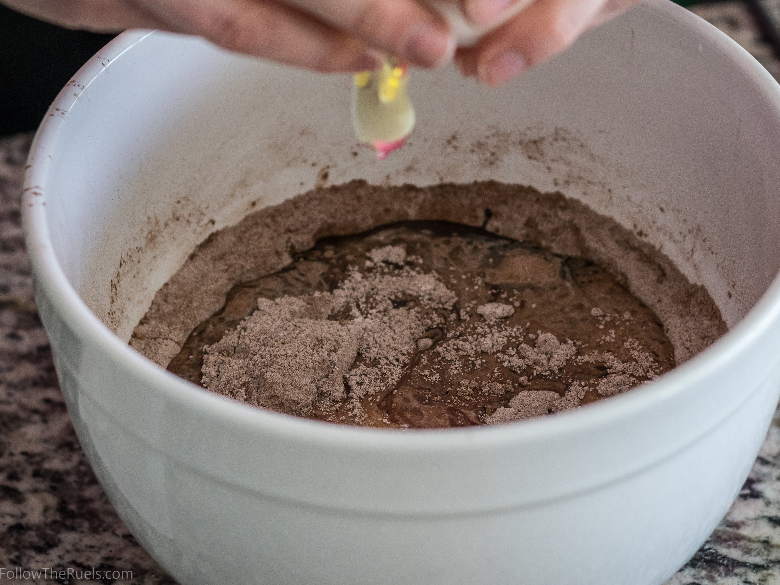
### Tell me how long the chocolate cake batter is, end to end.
around 7.6 inches

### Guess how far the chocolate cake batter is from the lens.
around 18.6 inches

